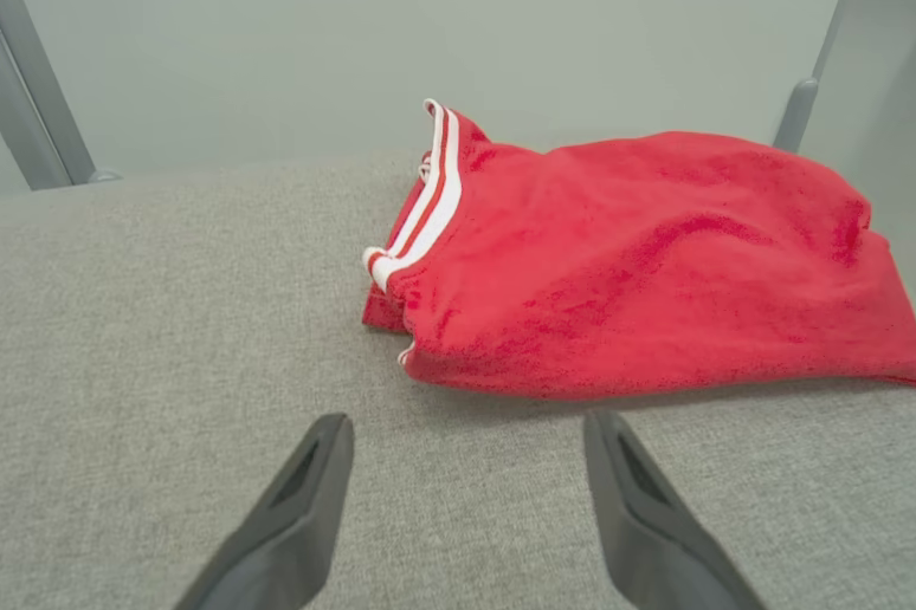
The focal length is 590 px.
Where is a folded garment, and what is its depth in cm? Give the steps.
Position in the image: (636, 265)
Opposite edges: (388, 237), (909, 301)
Span in pixels = sqrt((909 - 388)**2 + (301 - 237)**2) = 525 px
Real span ~ 19.5 cm
Depth = focal length * real span / span in pixels = 590 * 19.5 / 525 = 21.9 cm
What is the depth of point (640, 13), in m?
0.661
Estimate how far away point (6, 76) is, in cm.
53.4
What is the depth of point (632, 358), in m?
0.195
